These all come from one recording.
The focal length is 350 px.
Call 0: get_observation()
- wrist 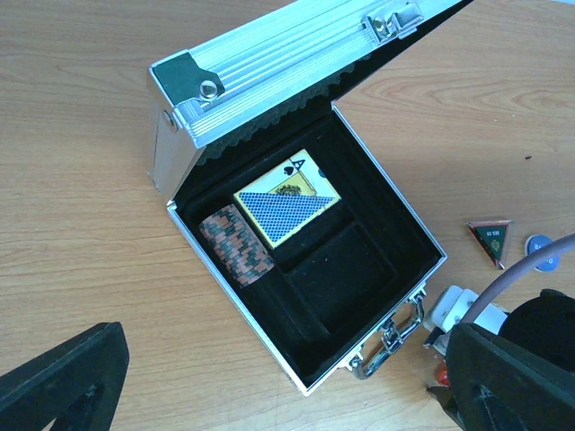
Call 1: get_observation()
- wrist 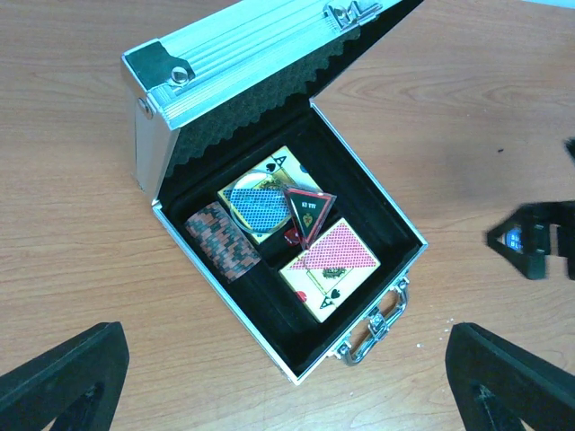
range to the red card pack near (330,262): 35 centimeters
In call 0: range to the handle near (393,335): 35 centimeters
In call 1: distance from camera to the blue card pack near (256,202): 35 centimeters
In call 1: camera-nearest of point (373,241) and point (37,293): point (37,293)
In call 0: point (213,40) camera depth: 12 centimeters
